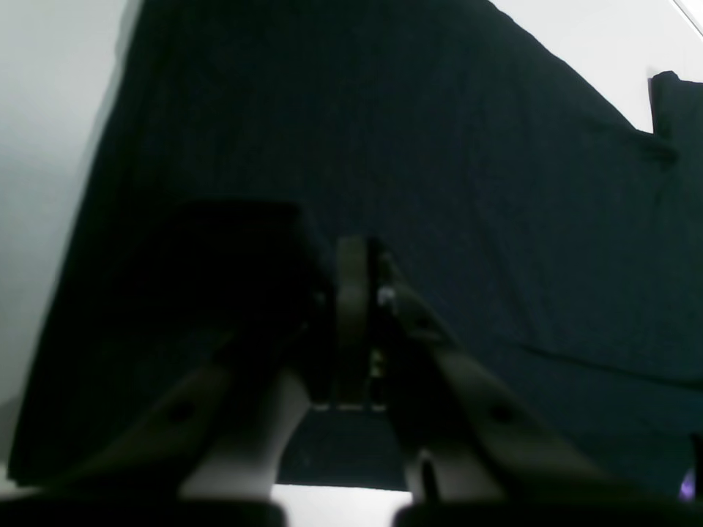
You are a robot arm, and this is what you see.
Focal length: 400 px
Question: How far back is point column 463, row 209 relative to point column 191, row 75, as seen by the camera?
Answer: 69 mm

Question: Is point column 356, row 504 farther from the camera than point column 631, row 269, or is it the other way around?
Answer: point column 631, row 269

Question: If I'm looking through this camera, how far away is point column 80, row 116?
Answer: 144 mm

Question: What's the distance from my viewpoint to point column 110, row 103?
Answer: 149 mm

